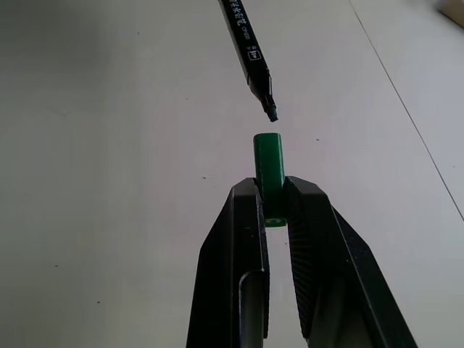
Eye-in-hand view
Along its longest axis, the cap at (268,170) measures 33 mm.
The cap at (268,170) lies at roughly 98 mm from the camera.
